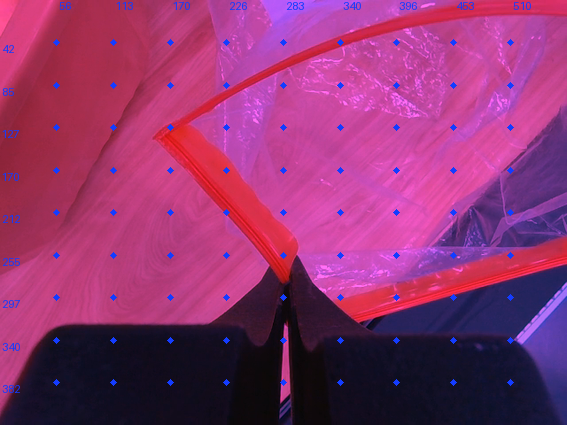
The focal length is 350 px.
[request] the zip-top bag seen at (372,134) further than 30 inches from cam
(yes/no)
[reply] no
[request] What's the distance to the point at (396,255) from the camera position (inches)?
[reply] 12.2
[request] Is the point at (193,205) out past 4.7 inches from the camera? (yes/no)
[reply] yes
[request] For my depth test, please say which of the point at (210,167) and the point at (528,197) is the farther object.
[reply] point at (528,197)
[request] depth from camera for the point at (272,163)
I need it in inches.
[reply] 11.3
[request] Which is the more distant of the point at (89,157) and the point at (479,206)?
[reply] point at (479,206)
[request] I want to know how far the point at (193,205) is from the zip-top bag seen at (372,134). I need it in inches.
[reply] 6.4
